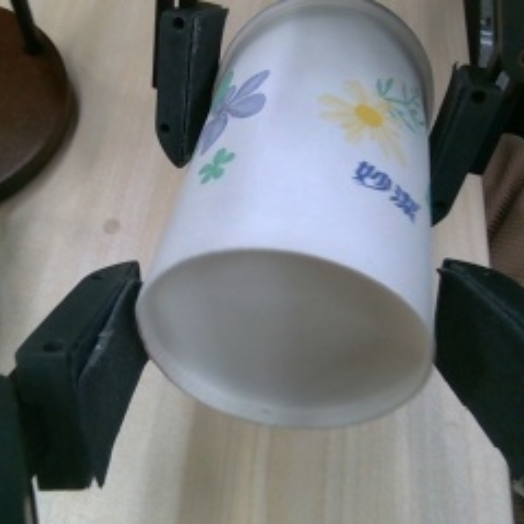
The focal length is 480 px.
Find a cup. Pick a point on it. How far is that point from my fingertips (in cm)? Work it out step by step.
Where the fingertips would meet: pixel (285, 293), depth: about 11.4 cm
Cup: pixel (284, 313), depth: about 8.1 cm
Ahead = object depth - fingertip depth = 8.1 - 11.4 = -3.3 cm
Right of the fingertips: about -0.3 cm
Down from the fingertips: about 0.1 cm
Straight-line distance = sqrt(ahead^2 + right^2 + down^2) = sqrt((-3.3)^2 + (-0.3)^2 + 0.1^2) = 3.3 cm
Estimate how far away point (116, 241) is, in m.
0.179
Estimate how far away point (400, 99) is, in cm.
9.8
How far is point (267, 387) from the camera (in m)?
0.098
